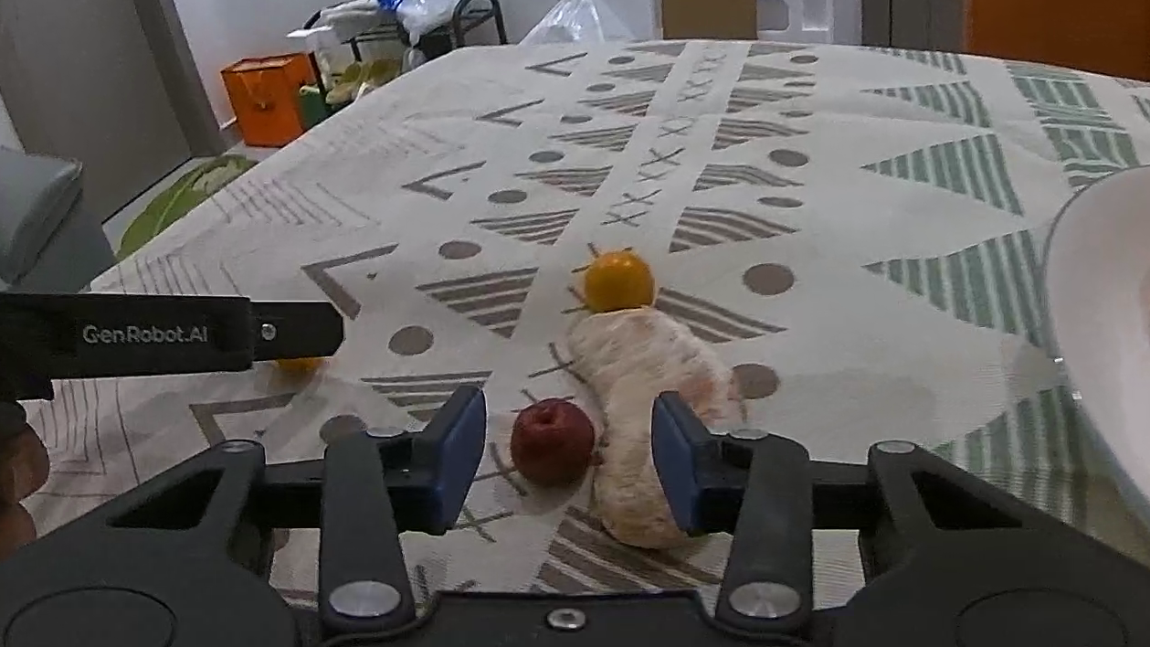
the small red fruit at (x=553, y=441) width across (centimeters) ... 2.4
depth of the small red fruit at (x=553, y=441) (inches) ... 7.2
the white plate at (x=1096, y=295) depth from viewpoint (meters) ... 0.172
